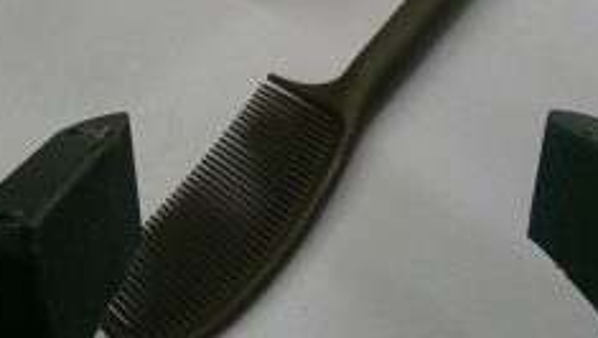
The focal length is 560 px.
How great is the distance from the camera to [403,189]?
18.4 cm

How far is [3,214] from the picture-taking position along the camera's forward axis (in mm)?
71

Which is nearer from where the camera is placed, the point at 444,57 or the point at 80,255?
the point at 80,255

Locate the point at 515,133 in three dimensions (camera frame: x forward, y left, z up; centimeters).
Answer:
(18.5, -7.3, 1.2)

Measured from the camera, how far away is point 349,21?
0.738 ft

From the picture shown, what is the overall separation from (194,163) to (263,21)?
72 millimetres

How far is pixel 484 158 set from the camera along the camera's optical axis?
0.601ft

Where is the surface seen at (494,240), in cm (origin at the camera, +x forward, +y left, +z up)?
(16.9, -6.0, -2.2)

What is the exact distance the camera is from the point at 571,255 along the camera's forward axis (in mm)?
94

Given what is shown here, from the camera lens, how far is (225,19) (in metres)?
0.24

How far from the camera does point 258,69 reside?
0.728 feet

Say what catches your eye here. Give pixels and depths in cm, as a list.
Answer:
- comb [293,158]: 19.3 cm

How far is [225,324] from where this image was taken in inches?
6.81

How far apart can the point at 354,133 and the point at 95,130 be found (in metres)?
0.11

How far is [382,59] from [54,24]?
0.536 ft

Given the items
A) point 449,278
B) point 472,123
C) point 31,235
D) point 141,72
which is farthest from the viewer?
point 141,72

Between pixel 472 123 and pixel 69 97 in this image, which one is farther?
pixel 69 97

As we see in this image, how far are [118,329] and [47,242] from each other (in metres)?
0.12
